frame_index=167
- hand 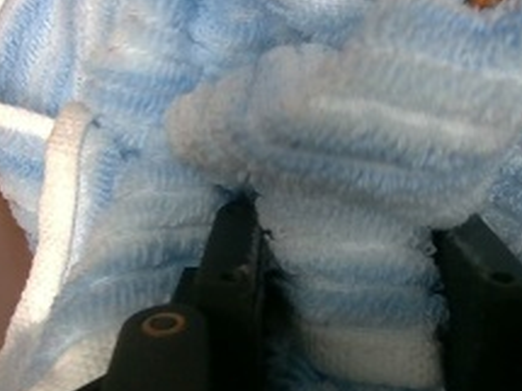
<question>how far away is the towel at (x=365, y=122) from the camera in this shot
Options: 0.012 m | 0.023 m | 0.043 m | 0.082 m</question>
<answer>0.082 m</answer>
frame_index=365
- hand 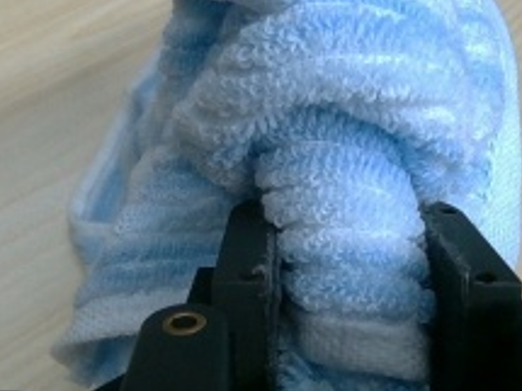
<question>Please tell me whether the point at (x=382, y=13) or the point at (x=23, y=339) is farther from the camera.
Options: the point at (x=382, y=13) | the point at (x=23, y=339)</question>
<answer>the point at (x=23, y=339)</answer>
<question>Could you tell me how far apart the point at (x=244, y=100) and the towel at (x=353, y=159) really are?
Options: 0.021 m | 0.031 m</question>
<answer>0.021 m</answer>
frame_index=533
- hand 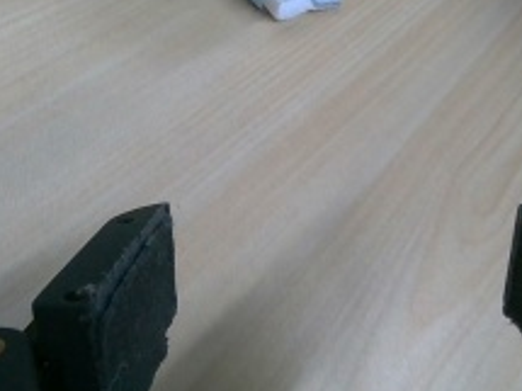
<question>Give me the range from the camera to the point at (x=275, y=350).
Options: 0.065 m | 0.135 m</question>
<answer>0.135 m</answer>
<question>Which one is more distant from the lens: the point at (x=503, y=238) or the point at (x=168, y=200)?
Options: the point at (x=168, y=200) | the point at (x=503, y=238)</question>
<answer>the point at (x=503, y=238)</answer>
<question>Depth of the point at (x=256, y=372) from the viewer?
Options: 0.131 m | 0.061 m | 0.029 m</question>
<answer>0.131 m</answer>
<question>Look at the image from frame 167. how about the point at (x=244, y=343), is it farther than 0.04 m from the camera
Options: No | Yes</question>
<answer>Yes</answer>
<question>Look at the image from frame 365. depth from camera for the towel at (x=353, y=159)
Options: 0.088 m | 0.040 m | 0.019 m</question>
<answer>0.088 m</answer>
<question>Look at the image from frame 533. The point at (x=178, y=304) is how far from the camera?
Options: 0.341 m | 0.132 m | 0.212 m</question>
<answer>0.132 m</answer>
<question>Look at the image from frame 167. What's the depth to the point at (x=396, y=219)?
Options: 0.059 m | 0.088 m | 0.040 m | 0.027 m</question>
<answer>0.088 m</answer>
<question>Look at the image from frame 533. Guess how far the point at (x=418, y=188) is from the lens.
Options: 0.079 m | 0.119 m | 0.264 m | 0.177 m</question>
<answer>0.177 m</answer>
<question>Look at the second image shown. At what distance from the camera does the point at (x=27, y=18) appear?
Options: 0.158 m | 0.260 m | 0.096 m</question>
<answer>0.260 m</answer>
